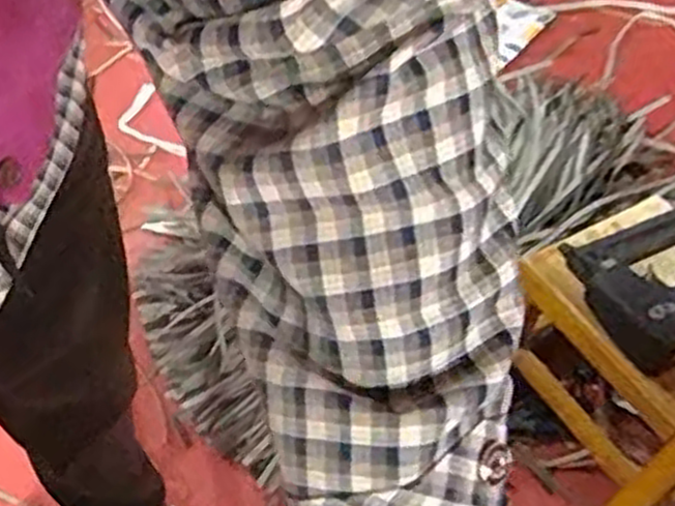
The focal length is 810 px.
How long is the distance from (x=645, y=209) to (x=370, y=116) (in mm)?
845

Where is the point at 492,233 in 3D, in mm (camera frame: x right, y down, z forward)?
(47, -5, 277)

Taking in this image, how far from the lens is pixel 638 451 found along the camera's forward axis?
1111 millimetres

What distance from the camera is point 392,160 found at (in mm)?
247

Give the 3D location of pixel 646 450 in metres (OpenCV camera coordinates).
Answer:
(0.387, 0.261, 1.110)

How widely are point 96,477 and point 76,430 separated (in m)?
0.121

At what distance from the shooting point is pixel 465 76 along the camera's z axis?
25.7 cm

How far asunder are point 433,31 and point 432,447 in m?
0.120

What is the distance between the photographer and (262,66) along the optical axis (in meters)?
0.257

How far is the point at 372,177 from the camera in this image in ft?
0.806

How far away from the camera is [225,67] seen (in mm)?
261

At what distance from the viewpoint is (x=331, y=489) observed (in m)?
0.255

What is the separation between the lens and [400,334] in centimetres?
25.7

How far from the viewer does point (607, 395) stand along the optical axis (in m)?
1.163

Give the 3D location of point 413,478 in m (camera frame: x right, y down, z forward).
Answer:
(0.022, 0.070, 0.252)
